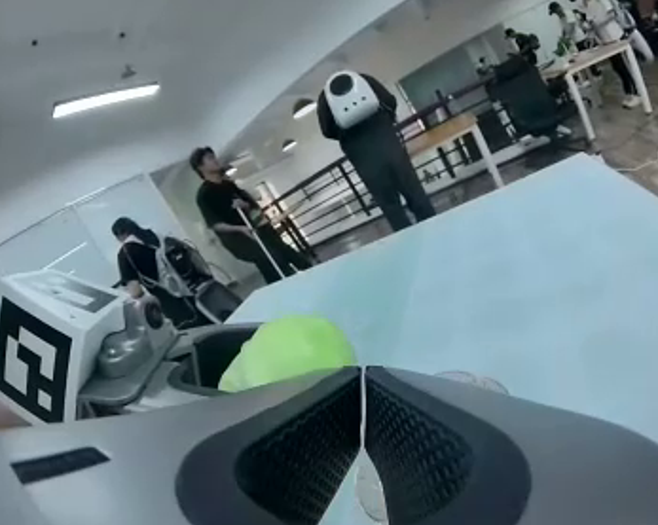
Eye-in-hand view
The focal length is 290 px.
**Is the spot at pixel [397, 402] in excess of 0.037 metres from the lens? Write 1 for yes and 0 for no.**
1

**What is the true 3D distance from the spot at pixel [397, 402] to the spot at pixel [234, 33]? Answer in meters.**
3.92 metres

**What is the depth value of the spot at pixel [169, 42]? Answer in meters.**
2.64 metres

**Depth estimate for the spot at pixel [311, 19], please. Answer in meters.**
2.42 metres

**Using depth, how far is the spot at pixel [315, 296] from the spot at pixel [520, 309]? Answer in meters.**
0.50 metres

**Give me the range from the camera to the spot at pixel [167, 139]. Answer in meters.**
3.60 metres

